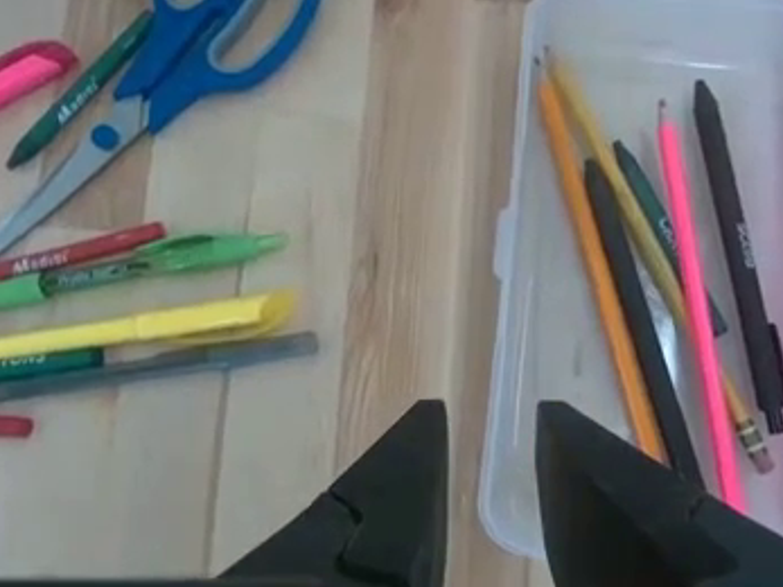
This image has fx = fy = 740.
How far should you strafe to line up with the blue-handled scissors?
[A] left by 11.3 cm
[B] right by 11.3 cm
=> [A]
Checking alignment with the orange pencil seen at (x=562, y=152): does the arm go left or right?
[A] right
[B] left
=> [A]
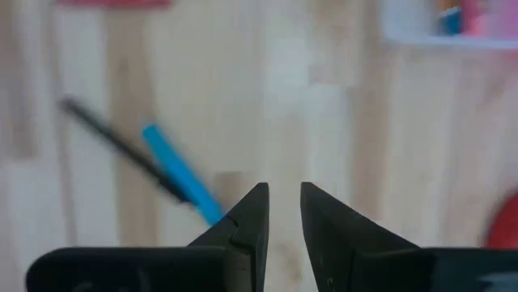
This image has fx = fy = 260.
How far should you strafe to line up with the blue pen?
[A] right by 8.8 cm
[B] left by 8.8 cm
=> [B]
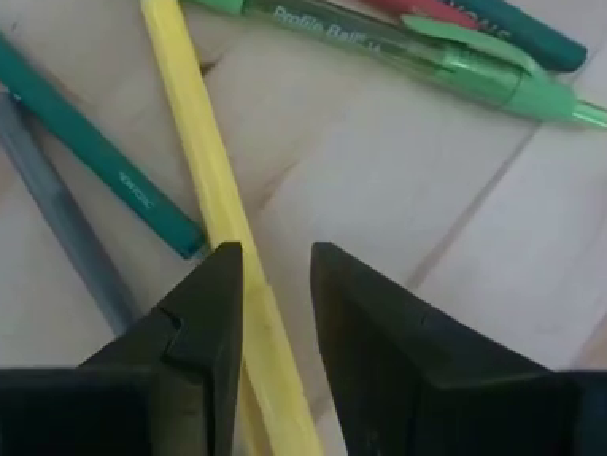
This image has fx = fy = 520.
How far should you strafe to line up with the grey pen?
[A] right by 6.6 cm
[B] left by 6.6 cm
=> [B]
